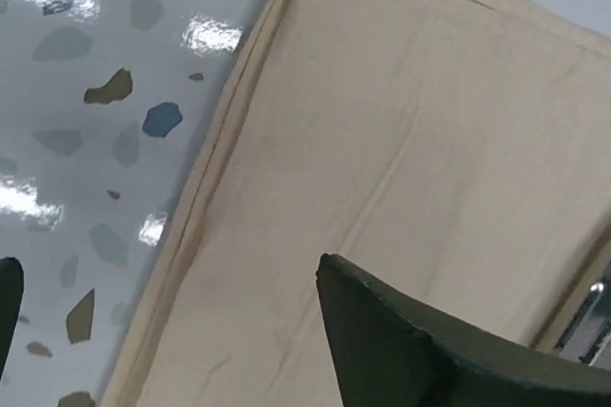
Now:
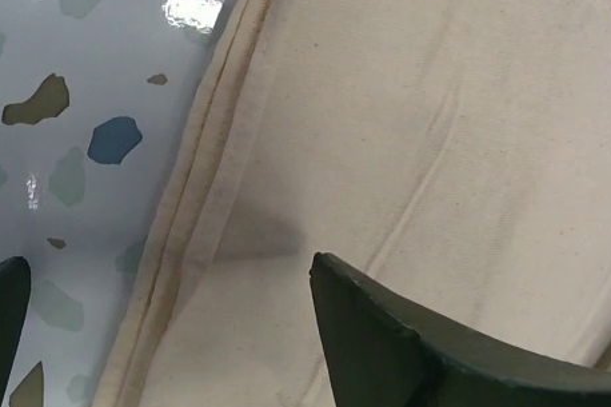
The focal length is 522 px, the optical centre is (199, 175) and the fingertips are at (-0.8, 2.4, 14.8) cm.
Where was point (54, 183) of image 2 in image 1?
[116, 149]
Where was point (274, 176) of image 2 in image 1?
[277, 154]
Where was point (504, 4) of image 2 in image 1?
[452, 34]
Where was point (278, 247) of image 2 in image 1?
[278, 209]
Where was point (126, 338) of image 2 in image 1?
[159, 273]
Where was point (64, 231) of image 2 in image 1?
[120, 186]
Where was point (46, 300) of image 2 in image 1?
[101, 240]
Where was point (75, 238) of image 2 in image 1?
[128, 191]
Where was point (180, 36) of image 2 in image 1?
[214, 47]
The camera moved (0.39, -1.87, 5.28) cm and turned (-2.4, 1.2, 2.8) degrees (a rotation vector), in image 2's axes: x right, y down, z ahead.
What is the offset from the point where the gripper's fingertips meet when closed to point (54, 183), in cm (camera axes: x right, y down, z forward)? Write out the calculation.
In image 1: (116, 149)
Lens distortion: small
With the camera's turn undone = (116, 149) rotated by (2.4, -1.2, -2.8) degrees = (103, 131)
Disparity in y = 131 - 183 = -52 px
Pixels from centre = 131 - 175 = -44 px
Depth = (focal length × move down - pixels from centre × move ahead) / disparity = (522 × (-1.87) - (-44) × 5.28) / (-52) = (-976.14 - (-232.32)) / (-52) = -743.82 / (-52) = 14.3 cm
Right of the camera = (x - centre x) × depth / focal length = (54 - 199) × 14.3 / 522 = -4.0 cm
Down from the camera = (y - centre y) × depth / focal length = (183 - 175) × 14.3 / 522 = 0.2 cm
Offset = (right, down, depth) - fingertips = (-4.0, 0.2, 14.3) - (-0.8, 2.4, 14.8) = (-3.2, -2.2, -0.5) cm
Would closing now pinch that exact spot? no
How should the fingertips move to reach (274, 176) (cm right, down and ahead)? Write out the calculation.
In image 1: (277, 154)
Lens distortion: small
With the camera's turn undone = (277, 154) rotated by (2.4, -1.2, -2.8) degrees = (264, 129)
Disparity in y = 129 - 176 = -47 px
Pixels from centre = 129 - 175 = -46 px
Depth = (focal length × move down - pixels from centre × move ahead) / disparity = (522 × (-1.87) - (-46) × 5.28) / (-47) = (-976.14 - (-242.88)) / (-47) = -733.26 / (-47) = 15.6 cm
Right of the camera = (x - centre x) × depth / focal length = (274 - 199) × 15.6 / 522 = 2.2 cm
Down from the camera = (y - centre y) × depth / focal length = (176 - 175) × 15.6 / 522 = 0.0 cm
Offset = (right, down, depth) - fingertips = (2.2, 0.0, 15.6) - (-0.8, 2.4, 14.8) = (3.0, -2.4, 0.8) cm
Would closing now pinch that exact spot? no
